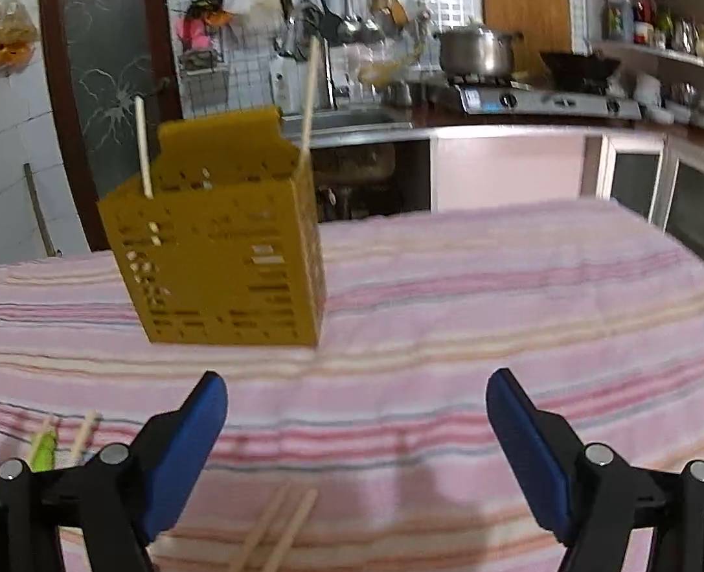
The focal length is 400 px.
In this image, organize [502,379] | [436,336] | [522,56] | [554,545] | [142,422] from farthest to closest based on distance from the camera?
[522,56]
[436,336]
[142,422]
[554,545]
[502,379]

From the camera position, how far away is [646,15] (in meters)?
1.070

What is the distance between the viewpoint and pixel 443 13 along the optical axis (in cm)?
124.6

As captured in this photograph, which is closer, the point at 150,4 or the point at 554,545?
the point at 554,545

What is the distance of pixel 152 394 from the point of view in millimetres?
260

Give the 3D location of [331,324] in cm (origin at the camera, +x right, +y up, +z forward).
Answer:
(-1.7, -3.1, 31.9)

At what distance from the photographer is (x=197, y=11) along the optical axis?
3.628 feet

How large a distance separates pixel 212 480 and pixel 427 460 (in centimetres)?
12.3

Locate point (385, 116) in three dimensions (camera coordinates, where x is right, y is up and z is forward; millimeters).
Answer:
(101, 516, 1143)

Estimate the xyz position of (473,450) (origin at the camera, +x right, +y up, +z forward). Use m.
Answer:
(0.068, -0.094, 0.206)

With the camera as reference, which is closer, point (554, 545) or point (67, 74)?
point (554, 545)

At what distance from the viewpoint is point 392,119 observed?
108.8 cm

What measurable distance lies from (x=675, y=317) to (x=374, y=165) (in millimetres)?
939

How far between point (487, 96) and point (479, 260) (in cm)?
84.5

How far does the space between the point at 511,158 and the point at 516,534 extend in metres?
1.108

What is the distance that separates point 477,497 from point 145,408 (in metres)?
0.224

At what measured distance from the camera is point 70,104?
4.169ft

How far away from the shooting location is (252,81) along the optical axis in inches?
52.65

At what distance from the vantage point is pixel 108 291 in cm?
38.1

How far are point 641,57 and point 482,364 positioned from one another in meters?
2.026

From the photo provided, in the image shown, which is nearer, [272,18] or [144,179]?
[144,179]

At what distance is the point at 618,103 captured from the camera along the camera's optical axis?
1015 millimetres

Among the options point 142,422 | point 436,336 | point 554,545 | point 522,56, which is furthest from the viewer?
point 522,56
